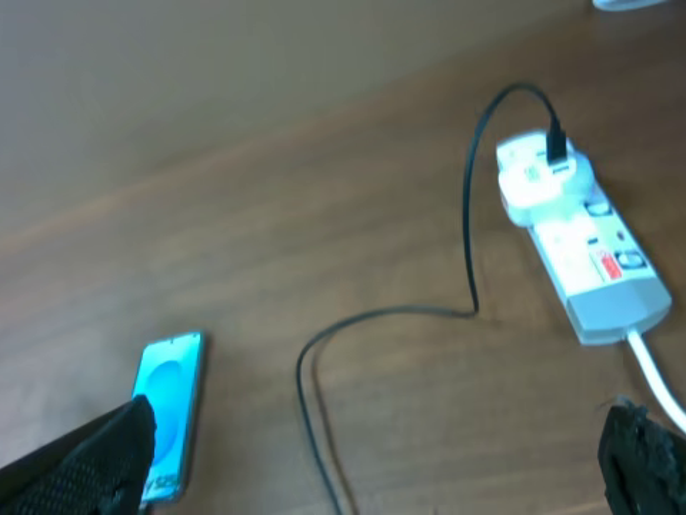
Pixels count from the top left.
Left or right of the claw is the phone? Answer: Going by the photo, left.
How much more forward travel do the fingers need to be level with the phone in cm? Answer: Looks like 26.1 cm.
